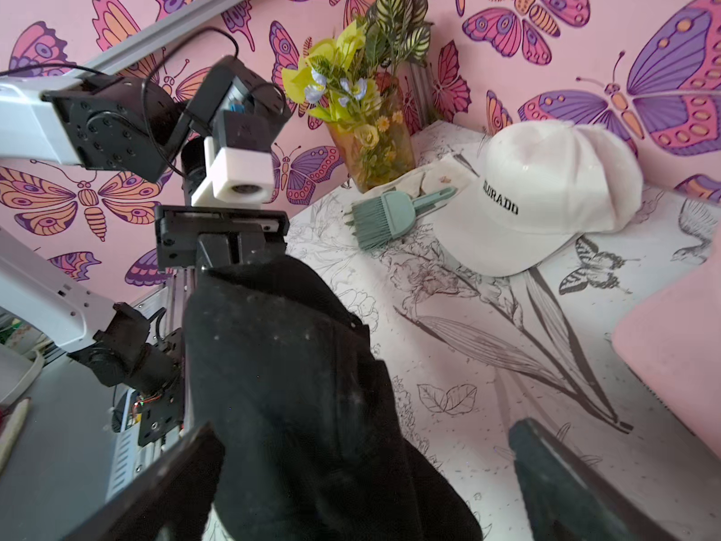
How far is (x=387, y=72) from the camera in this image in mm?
589

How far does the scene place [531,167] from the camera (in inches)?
13.98

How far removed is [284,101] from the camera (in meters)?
0.271

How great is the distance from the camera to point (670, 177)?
0.411 m

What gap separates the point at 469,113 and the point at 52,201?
0.896 metres

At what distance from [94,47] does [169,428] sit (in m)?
0.613

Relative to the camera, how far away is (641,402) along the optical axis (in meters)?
0.275

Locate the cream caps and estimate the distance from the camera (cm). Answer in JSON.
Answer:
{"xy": [538, 197], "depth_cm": 36.2}

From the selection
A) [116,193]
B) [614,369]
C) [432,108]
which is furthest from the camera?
[432,108]

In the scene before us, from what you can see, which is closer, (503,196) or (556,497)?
(556,497)

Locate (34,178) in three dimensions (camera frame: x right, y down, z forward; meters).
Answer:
(-0.616, -0.163, 0.579)

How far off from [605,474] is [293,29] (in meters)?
0.810

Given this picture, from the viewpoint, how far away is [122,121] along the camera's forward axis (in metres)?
0.247

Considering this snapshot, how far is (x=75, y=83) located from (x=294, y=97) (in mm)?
374

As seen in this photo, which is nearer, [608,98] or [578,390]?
[578,390]

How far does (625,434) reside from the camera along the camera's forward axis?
0.265 m

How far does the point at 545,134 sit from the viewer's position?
36.5cm

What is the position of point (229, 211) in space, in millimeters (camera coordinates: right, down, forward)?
(-107, -45, 249)
